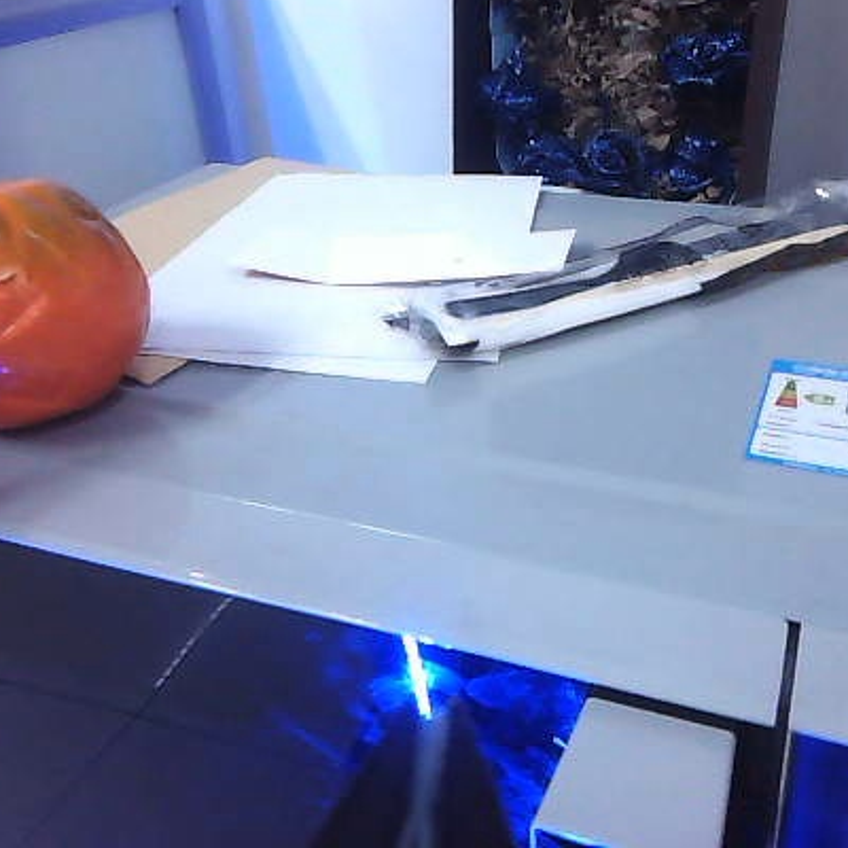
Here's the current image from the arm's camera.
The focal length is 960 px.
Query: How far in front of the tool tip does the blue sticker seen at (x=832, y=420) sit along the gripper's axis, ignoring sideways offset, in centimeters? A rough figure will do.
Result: ~18 centimeters.
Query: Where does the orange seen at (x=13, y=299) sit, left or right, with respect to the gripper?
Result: Left.
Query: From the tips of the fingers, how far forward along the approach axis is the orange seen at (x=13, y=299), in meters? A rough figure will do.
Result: ~0.17 meters.
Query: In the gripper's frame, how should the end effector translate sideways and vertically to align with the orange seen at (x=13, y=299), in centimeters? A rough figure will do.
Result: 14 centimeters left / 5 centimeters down.
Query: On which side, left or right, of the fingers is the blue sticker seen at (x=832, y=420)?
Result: Right.
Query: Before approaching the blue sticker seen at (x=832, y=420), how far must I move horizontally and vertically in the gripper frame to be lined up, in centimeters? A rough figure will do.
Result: 10 centimeters right / 10 centimeters down.
